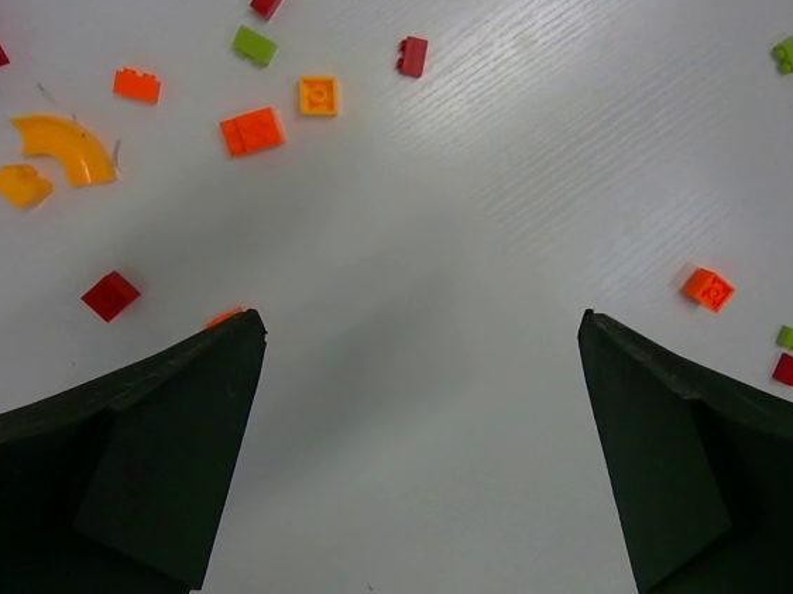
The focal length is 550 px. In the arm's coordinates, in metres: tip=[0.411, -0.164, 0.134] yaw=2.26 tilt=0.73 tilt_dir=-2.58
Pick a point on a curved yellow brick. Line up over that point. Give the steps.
Curved yellow brick: pixel (51, 136)
Going straight down, the gripper lands at: (401, 257)
Error right in the picture ≈ -0.148 m
Error up in the picture ≈ 0.057 m
Picture right, in the arm's axes = (cos(yaw), sin(yaw)) = (cos(2.26), sin(2.26)) = (-0.636, 0.772)
Picture up, in the arm's axes = (-sin(yaw), cos(yaw)) = (-0.772, -0.636)
Move = error right × picture right + error up × picture up = -0.148 × (-0.636, 0.772) + 0.057 × (-0.772, -0.636) = (0.050, -0.151) m
Target = tip + move = (0.411, -0.164) + (0.050, -0.151) = (0.461, -0.315) m
Length of the move = √(0.050² + (-0.151)²) = 0.159 m
Lined up to begin with (within 0.02 m)? 0.159 ≥ 0.02, so no
